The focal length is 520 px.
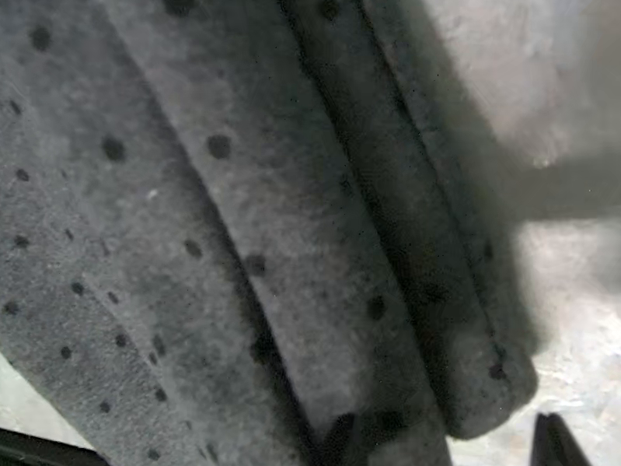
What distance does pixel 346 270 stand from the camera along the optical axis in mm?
100

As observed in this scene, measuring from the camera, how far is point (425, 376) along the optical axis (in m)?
0.11

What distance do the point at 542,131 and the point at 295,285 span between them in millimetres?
54

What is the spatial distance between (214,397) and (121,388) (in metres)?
0.08

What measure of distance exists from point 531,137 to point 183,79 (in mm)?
64

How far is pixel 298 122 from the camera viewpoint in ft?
0.31

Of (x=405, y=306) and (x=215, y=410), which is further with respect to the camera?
(x=215, y=410)

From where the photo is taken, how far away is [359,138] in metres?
0.10

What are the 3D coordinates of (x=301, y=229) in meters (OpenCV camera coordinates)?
(-0.001, -0.001, 0.098)

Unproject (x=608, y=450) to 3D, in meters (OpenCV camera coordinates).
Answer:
(0.072, 0.049, 0.122)

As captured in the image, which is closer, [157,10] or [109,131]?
[157,10]

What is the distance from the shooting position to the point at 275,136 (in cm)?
9.5

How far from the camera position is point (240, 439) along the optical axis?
13.2 centimetres

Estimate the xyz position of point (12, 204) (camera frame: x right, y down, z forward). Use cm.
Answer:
(-8.9, -1.0, 18.7)

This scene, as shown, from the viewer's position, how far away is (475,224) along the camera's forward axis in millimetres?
109

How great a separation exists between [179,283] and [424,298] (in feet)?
0.17

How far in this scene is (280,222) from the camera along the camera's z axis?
0.10m

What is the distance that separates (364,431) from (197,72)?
6.9 centimetres

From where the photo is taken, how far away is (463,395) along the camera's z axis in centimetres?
11.4

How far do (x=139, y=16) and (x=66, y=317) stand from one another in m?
0.13
